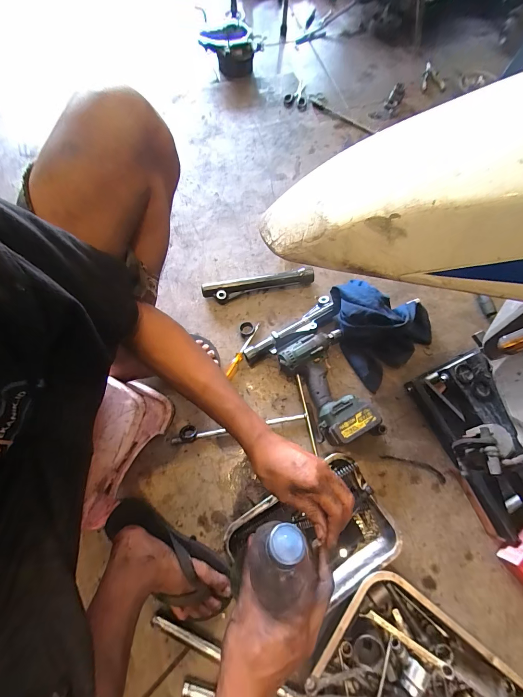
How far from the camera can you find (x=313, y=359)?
2.172ft

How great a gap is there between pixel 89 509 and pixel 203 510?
218 mm

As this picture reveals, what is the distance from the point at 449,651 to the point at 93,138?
37.20 inches

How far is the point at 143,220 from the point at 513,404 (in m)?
0.654

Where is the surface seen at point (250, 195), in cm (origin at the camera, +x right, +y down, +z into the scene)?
(-3.3, -44.8, 85.1)

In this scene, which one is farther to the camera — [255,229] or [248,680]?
[255,229]

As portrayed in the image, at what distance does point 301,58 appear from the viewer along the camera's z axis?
917 mm

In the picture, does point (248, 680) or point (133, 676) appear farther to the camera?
point (133, 676)

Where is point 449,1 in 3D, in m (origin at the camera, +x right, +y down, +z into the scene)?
(0.671, -1.237, 1.038)

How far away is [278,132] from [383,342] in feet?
2.356

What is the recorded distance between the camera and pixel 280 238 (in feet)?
0.640

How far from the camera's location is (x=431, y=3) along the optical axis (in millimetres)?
987

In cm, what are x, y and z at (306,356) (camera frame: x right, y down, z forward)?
(10.2, 1.9, 66.2)

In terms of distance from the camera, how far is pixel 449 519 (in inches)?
24.54

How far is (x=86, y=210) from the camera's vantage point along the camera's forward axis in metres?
0.324

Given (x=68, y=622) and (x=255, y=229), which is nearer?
(x=68, y=622)

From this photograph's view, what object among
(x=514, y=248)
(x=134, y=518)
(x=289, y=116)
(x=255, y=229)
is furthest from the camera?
(x=289, y=116)

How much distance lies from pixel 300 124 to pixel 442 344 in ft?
2.588

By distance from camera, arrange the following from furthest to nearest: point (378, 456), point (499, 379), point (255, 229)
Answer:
point (255, 229) → point (378, 456) → point (499, 379)

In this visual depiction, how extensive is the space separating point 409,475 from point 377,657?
0.316 metres

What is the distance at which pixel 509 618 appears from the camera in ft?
1.892

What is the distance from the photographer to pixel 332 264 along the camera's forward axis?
0.181m

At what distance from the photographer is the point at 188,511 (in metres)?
0.614
